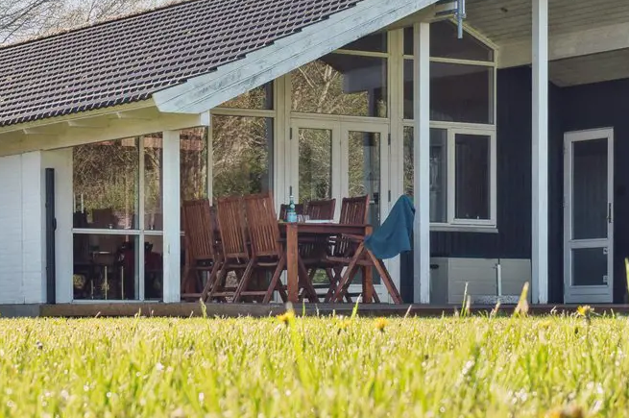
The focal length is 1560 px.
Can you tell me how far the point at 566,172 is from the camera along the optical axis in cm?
1926

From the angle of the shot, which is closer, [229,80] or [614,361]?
[614,361]

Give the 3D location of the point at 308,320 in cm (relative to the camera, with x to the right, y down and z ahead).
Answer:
(-2, 45, 633)

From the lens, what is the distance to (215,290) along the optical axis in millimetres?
15682

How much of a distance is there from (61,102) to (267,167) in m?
2.80

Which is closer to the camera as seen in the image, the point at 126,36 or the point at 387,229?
the point at 387,229

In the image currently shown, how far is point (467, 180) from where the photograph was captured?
59.7 ft

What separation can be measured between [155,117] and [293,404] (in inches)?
437

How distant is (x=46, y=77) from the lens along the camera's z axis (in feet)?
59.0

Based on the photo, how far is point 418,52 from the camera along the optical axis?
1545 cm

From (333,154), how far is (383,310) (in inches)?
172

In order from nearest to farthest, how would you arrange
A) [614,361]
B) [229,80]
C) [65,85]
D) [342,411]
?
1. [342,411]
2. [614,361]
3. [229,80]
4. [65,85]

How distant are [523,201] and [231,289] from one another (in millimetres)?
4234

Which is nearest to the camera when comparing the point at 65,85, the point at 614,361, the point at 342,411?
the point at 342,411

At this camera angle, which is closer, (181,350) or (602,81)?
(181,350)

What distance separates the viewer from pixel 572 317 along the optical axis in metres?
7.69

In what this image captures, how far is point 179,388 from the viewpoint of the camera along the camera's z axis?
11.0 ft

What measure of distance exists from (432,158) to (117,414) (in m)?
15.2

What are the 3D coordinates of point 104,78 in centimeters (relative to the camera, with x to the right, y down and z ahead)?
(-211, -131, 1560)

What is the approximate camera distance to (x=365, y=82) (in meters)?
17.6

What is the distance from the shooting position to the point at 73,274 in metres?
16.3

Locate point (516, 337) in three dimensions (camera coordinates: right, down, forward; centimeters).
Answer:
(60, 38, 463)

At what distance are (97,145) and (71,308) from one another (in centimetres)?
214
